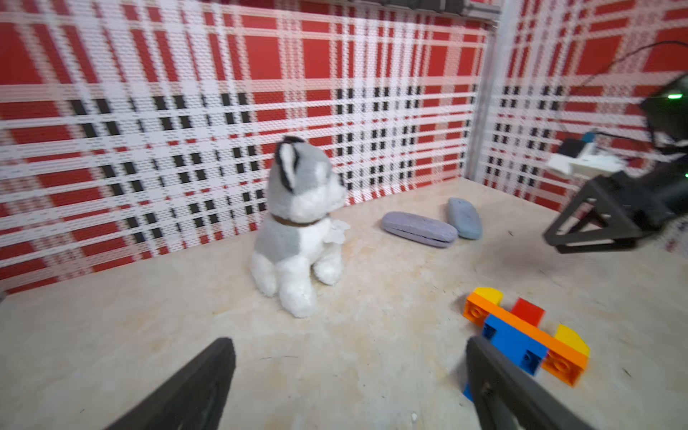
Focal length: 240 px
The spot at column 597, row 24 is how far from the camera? The camera is separated from the spot at column 597, row 24 by 545 mm.
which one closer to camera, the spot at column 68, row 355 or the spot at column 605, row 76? When the spot at column 68, row 355 and the spot at column 605, row 76 are compared by distance to the camera, the closer is the spot at column 68, row 355.
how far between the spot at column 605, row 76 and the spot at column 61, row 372 The estimated distance from the spot at column 61, row 372 to the spot at column 605, row 76 is 1086 mm.
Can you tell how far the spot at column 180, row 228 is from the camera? The camera is separated from the spot at column 180, row 228 by 532 mm.
